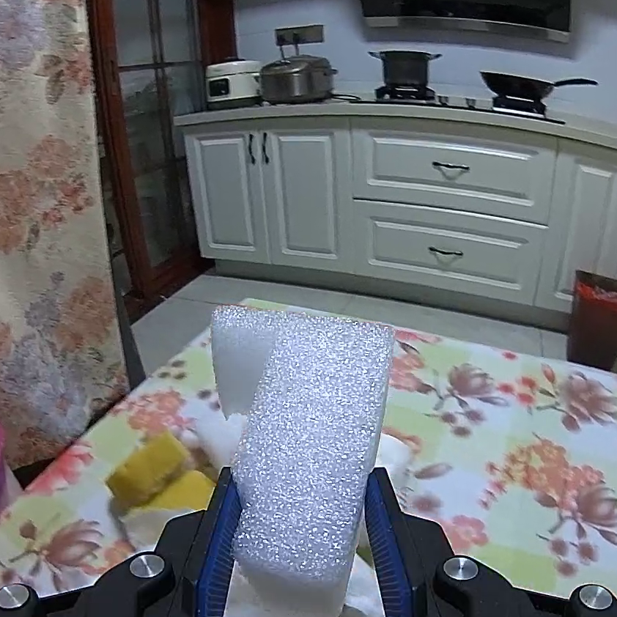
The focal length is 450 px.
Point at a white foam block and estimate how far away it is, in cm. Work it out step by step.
Position in the image: (305, 455)
Edge pixels: (239, 446), (366, 474)
Span in pixels = sqrt((366 - 239)**2 + (474 - 446)**2) = 130 px
Physical span ~ 3.3 cm
Distance from the camera = focal length * physical span / span in pixels = 450 * 3.3 / 130 = 11.4 cm
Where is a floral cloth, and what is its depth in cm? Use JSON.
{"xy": [554, 471], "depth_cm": 31.4}
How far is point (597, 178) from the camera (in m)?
1.16
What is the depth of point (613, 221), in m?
1.21
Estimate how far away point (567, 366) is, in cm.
42.2
